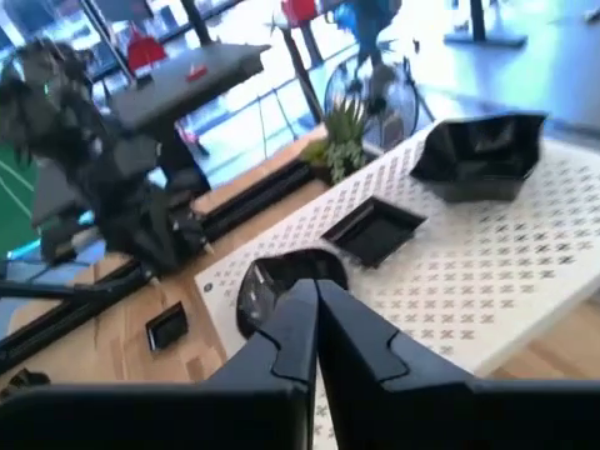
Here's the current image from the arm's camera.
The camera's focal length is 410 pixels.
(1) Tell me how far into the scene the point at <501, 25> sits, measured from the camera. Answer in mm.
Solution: 3464 mm from the camera.
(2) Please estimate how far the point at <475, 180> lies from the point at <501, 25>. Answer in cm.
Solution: Just about 388.7 cm.
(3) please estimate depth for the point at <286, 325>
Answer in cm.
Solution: Around 7.6 cm.
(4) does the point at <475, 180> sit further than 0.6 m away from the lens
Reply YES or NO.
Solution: NO
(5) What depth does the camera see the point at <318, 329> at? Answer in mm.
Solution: That's 82 mm.
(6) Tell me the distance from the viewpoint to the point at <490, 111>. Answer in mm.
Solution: That's 2549 mm.
